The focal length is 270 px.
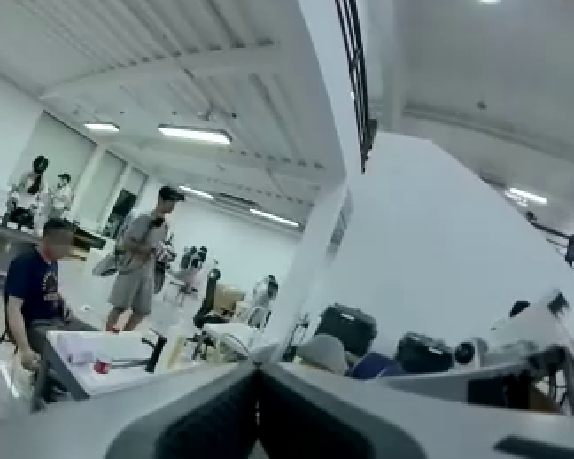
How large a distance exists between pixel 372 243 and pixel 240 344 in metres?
2.154

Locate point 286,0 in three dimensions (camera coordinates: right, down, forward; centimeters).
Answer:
(2.2, -112.7, 108.6)

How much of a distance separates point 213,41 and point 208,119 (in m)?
1.289

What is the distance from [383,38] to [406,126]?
274.1 centimetres

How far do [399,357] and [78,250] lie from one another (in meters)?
5.310

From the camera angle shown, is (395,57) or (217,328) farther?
(395,57)

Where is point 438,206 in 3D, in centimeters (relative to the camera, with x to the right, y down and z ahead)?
(195.8, -29.8, 325.3)

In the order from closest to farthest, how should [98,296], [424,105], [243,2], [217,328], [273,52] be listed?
[243,2] < [273,52] < [217,328] < [98,296] < [424,105]

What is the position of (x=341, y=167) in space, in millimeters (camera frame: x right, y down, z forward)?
(552, -628, 2668)

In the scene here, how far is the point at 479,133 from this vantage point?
501.4 cm

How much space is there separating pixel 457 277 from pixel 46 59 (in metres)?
5.994

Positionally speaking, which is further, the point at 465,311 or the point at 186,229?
the point at 186,229

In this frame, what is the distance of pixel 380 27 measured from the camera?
3.252 m

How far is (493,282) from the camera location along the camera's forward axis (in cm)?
282.4

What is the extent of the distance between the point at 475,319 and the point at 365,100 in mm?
3011

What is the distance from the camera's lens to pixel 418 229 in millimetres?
3243

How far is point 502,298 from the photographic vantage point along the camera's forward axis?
274.3 centimetres

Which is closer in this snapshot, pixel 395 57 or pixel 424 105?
pixel 395 57

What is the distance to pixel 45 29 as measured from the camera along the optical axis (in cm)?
180.1

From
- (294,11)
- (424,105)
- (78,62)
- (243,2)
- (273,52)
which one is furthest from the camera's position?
(424,105)

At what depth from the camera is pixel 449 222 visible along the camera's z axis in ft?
10.386

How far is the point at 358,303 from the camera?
316.2cm

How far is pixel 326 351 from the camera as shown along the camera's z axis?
2181 mm
